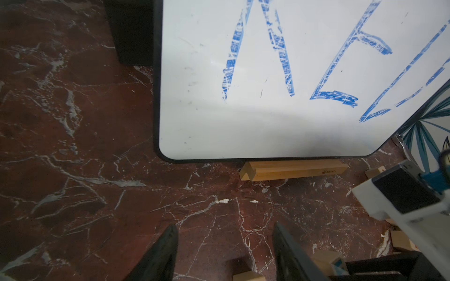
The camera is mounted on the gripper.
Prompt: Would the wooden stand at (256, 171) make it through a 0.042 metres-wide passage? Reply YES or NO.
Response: YES

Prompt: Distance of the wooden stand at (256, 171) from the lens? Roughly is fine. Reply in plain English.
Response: From where the picture was taken, the wooden stand at (256, 171) is about 20 centimetres away.

